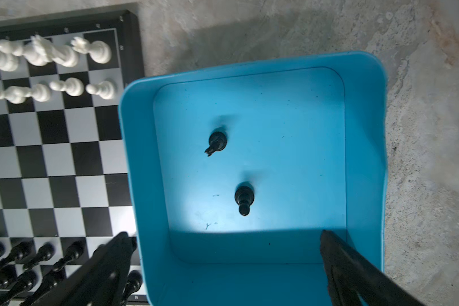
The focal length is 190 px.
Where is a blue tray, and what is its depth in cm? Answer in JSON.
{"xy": [299, 111], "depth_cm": 18.2}
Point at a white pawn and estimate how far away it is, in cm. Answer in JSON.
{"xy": [103, 89], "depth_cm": 17.2}
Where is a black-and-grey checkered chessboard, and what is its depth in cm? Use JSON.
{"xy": [35, 165], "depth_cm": 20.1}
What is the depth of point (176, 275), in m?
0.195
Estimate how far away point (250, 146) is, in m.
0.191
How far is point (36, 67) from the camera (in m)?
0.187
